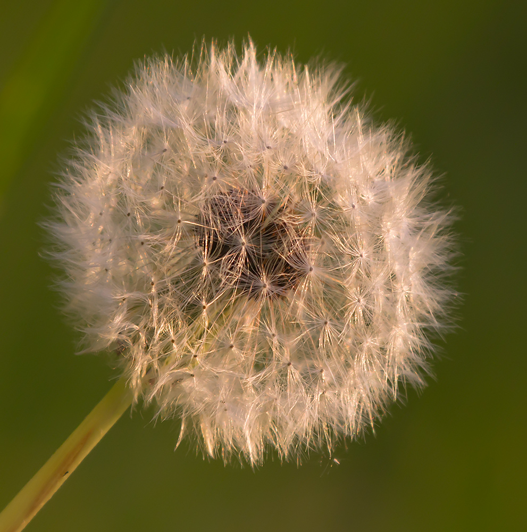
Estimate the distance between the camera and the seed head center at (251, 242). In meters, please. Around 0.064 meters
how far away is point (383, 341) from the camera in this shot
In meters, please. Around 0.071 meters
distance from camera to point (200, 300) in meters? Around 0.064 meters
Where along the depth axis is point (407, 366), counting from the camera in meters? Around 0.075 meters
